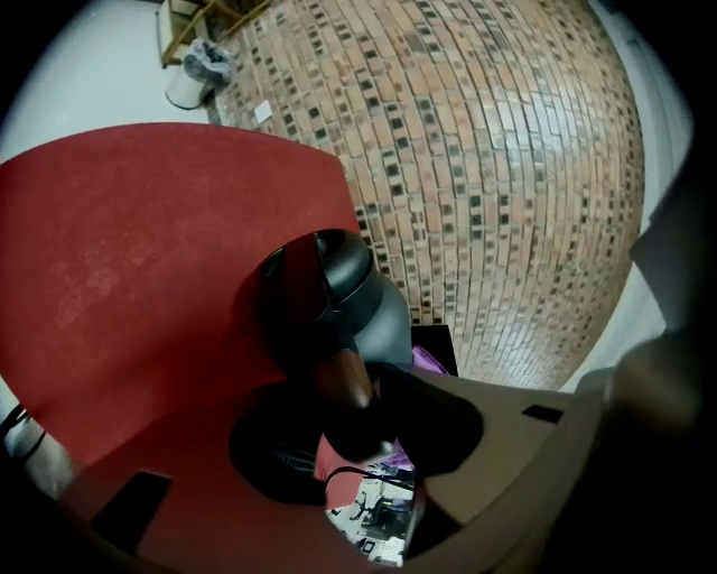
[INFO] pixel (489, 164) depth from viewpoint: 45.2 cm.
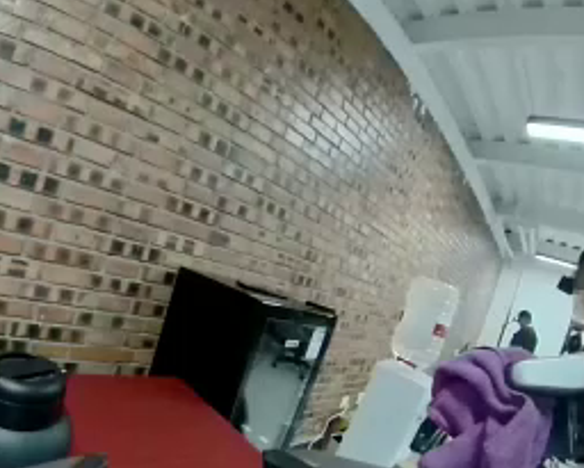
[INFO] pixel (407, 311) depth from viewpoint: 179.4 cm.
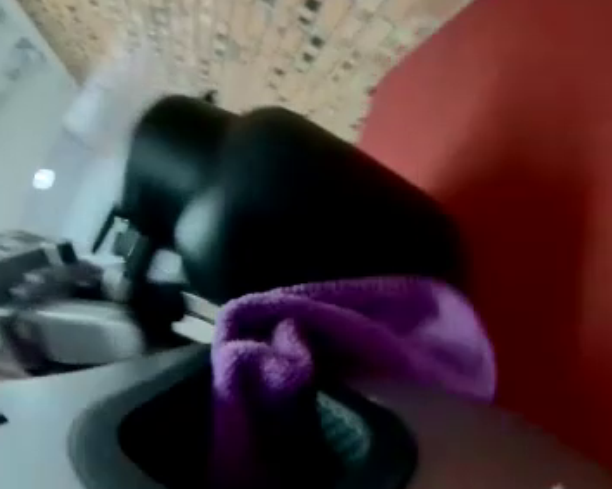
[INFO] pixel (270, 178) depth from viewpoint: 10.7 cm.
